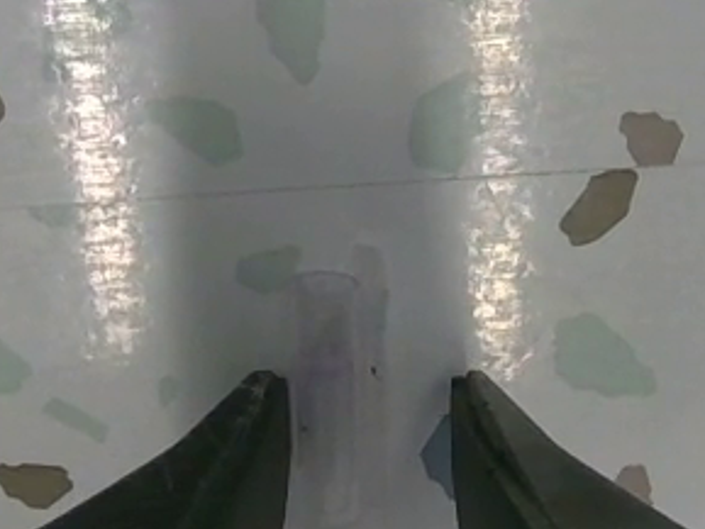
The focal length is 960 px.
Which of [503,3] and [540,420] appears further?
[540,420]

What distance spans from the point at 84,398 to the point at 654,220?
9.3cm

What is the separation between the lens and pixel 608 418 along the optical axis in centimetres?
15.8

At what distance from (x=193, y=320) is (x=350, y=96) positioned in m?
0.042

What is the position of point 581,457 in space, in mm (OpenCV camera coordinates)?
(39, 32, 160)

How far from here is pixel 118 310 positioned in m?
0.147

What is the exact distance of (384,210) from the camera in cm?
14.5

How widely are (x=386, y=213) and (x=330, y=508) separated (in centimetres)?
5.2

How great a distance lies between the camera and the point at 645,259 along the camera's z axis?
0.490 ft

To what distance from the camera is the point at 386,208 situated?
14.4 cm

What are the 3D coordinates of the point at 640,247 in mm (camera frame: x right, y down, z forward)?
(45, -3, 149)

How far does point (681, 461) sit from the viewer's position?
16.1cm

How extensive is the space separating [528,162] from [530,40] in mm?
18

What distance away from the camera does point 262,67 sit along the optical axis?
0.137 meters

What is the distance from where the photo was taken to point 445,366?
6.03 inches

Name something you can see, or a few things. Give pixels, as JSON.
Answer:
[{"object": "small clear plastic tube", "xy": [340, 383]}]
